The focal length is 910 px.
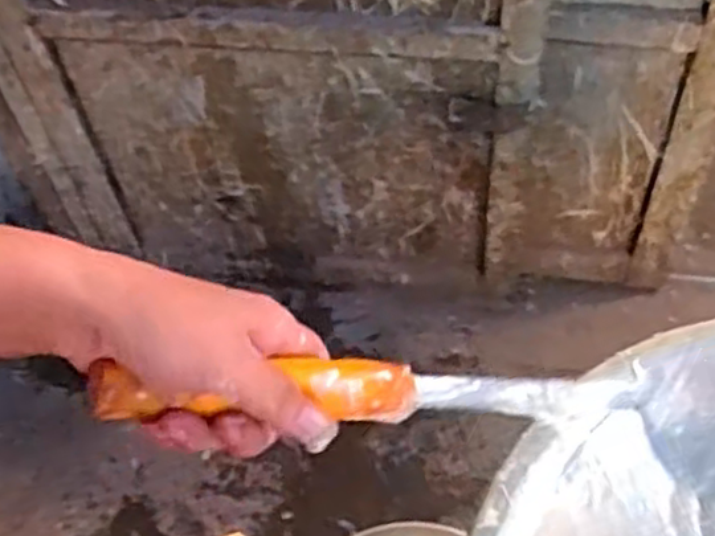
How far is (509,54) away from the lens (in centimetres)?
108.4

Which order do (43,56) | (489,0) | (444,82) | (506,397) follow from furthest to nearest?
(43,56) > (444,82) > (489,0) > (506,397)

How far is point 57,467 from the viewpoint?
4.731 feet

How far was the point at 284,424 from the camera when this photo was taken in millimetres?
389

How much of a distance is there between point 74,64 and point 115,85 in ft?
0.197

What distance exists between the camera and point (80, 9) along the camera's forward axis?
1168mm

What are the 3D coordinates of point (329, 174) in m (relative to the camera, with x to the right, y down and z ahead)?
(-0.041, -0.138, 1.339)

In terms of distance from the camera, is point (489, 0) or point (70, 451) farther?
point (70, 451)

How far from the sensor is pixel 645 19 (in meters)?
1.083

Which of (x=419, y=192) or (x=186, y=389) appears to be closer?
(x=186, y=389)

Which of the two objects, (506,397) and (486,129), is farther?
(486,129)

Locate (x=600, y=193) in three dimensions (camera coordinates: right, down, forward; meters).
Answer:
(0.363, -0.111, 1.354)

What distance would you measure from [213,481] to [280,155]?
0.504 meters

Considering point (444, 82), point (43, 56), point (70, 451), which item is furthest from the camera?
point (70, 451)

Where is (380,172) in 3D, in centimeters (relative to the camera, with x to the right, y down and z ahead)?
(3.3, -13.7, 130.6)

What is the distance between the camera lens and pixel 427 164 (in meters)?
1.283

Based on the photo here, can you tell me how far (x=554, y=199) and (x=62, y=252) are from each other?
3.595ft

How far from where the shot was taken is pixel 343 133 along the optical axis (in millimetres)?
1262

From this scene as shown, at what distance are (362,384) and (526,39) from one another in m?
0.745

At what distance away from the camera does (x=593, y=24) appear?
1107mm

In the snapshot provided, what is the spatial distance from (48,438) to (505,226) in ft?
2.616

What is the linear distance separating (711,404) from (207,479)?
3.383 ft

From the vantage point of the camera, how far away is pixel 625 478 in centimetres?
65.3
